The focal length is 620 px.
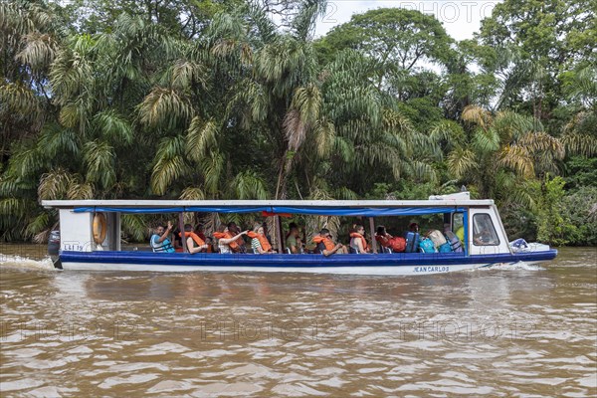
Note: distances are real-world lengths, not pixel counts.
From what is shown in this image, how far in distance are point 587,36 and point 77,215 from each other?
23271 millimetres

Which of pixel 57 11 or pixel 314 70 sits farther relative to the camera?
pixel 57 11

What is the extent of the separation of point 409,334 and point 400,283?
4.52 metres

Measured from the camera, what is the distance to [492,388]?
5.75m

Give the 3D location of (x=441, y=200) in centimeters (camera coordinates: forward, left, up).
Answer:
(1343, -307, -3)

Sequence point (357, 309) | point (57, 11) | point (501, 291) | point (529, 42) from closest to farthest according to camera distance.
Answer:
point (357, 309)
point (501, 291)
point (57, 11)
point (529, 42)

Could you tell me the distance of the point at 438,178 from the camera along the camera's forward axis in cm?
2228

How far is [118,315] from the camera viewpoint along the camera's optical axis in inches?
351

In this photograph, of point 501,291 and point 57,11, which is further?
point 57,11

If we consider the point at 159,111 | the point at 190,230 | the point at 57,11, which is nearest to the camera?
the point at 190,230

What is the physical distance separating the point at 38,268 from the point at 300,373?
9940 millimetres

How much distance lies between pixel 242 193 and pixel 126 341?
10823 mm

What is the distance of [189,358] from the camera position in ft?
21.9

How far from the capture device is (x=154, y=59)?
19938 mm

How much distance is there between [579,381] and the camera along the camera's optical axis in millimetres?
5996

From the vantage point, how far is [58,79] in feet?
61.1

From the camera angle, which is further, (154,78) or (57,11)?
(57,11)

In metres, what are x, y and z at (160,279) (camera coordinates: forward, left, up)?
(12.70, 2.80, -1.63)

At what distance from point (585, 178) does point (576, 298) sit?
53.9ft

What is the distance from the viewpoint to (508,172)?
2212cm

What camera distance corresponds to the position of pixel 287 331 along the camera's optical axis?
7.98 meters

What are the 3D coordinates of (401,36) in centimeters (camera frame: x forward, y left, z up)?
(2941, -486, 767)

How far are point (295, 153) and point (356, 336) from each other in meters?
11.6
